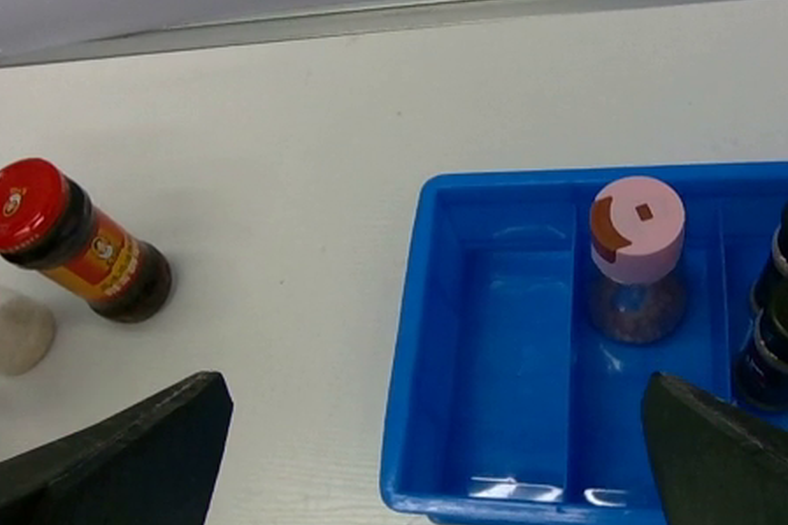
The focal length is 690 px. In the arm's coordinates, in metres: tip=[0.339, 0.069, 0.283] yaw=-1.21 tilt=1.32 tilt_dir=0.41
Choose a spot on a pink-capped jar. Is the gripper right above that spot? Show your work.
Pink-capped jar: pixel (636, 264)
Spot straight below the gripper: (534, 518)
Error right in the image ≈ 0.062 m
Error up in the image ≈ 0.118 m
Image right, in the arm's axes = (cos(yaw), sin(yaw)) = (cos(-1.21), sin(-1.21)) = (0.353, -0.936)
Image up, in the arm's axes = (-sin(yaw), cos(yaw)) = (0.936, 0.353)
Move = error right * image right + error up * image up = 0.062 * (0.353, -0.936) + 0.118 * (0.936, 0.353) = (0.132, -0.016) m
Target = tip + move = (0.339, 0.069) + (0.132, -0.016) = (0.471, 0.053) m
Length of the move = sqrt(0.132^2 + (-0.016)^2) = 0.133 m
Lined up (within 0.02 m)? 0.133 >= 0.02, so no
